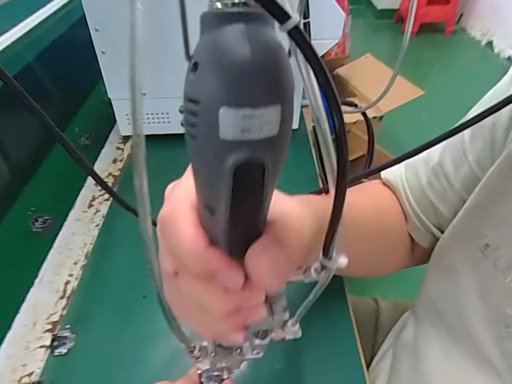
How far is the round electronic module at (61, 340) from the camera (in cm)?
34.3
